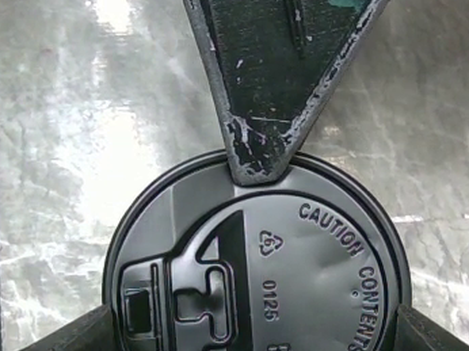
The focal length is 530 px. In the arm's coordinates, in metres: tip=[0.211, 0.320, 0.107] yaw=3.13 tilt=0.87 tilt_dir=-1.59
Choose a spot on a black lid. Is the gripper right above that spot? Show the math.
Black lid: at (254, 297)
Where the gripper would land: (255, 318)
Error right in the image ≈ 0.000 m
Error up in the image ≈ 0.007 m
Image right, in the arm's axes = (cos(yaw), sin(yaw)) = (cos(3.13), sin(3.13)) = (-1.000, 0.012)
Image up, in the arm's axes = (-sin(yaw), cos(yaw)) = (-0.012, -1.000)
Move = error right × image right + error up × image up = 0.000 × (-1.000, 0.012) + 0.007 × (-0.012, -1.000) = (0.000, -0.007) m
New position = tip + move = (0.211, 0.320) + (0.000, -0.007) = (0.211, 0.313) m
Distance to move = √(0.000² + (-0.007)²) = 0.007 m
Lined up (within 0.02 m)? 0.007 < 0.02, so yes
